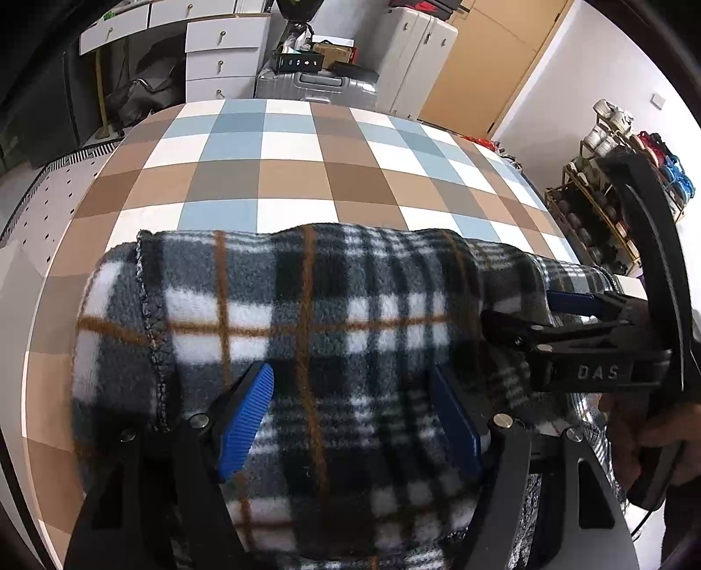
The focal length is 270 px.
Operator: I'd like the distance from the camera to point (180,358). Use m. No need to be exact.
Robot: 0.08 m.
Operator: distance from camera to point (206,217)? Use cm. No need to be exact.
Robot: 18 cm.
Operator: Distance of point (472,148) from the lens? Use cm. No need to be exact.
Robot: 42 cm.
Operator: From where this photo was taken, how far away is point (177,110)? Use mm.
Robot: 256 mm.
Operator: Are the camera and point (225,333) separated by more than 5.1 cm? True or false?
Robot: True.
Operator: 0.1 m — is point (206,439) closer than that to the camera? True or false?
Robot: True.
